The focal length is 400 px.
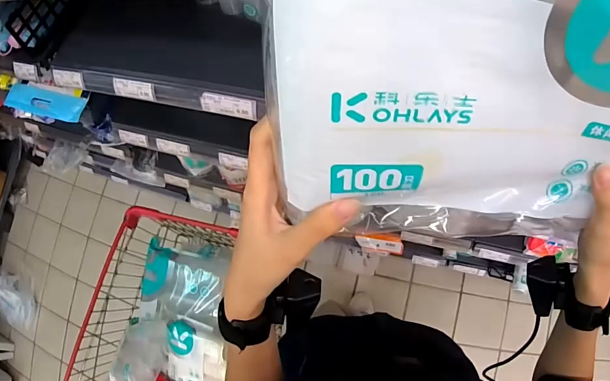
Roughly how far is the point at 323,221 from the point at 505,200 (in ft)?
0.391

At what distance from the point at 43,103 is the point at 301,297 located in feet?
3.028

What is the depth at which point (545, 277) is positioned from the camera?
316 millimetres

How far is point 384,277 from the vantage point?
1.488 m

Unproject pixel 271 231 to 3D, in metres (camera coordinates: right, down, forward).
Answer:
(-0.024, 0.028, 0.277)

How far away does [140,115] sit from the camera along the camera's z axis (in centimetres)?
90.6

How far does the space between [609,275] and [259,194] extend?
286mm

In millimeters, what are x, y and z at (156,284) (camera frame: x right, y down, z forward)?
(-356, 216, 888)

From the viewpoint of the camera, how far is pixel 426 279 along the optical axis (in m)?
1.492

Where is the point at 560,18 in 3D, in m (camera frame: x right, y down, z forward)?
(0.100, -0.071, 0.128)

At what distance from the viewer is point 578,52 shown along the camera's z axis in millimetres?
141

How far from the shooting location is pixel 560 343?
13.73 inches

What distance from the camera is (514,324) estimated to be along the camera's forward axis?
1.383m

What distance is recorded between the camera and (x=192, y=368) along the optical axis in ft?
2.493

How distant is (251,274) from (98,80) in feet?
1.927

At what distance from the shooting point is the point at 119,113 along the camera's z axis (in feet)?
2.990
